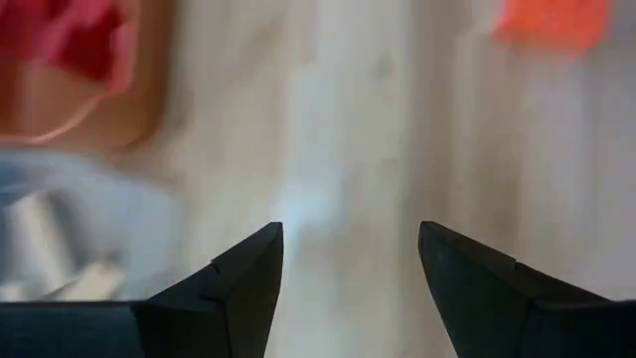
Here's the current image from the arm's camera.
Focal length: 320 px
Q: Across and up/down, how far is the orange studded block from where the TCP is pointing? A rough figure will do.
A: Approximately 16 centimetres to the right and 8 centimetres up.
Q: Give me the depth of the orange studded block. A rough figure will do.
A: 22 centimetres.
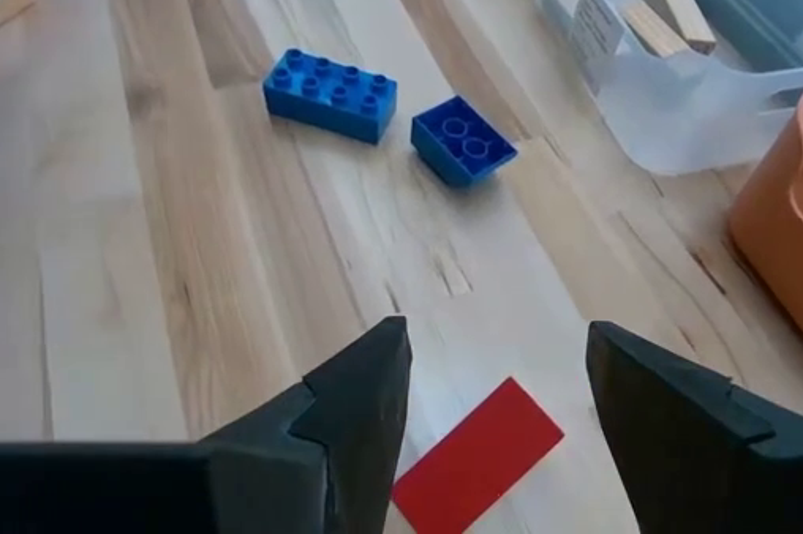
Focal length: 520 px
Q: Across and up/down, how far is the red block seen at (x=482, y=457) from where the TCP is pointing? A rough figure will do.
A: Approximately 0 centimetres to the left and 8 centimetres down.
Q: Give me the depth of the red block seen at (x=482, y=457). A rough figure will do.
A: 19 centimetres.
